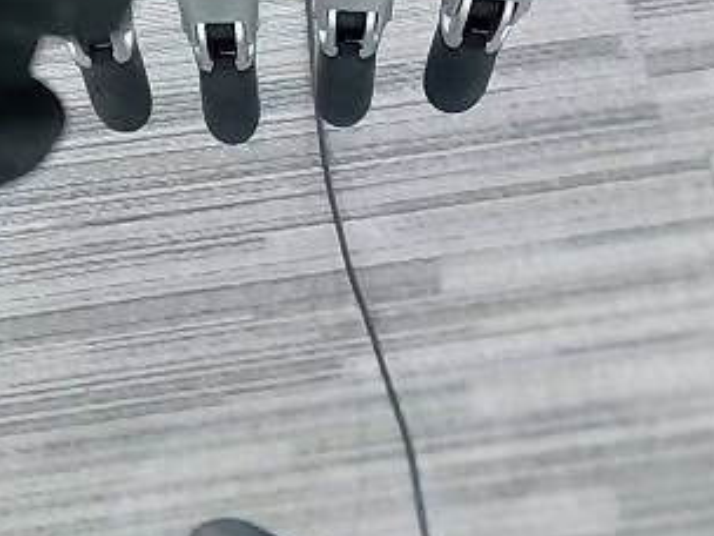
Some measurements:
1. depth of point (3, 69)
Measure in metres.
0.058
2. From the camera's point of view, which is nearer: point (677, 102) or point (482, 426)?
point (482, 426)
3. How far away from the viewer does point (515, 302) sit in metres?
0.620
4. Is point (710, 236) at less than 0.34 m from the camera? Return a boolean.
false
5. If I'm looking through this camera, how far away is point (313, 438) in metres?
0.573
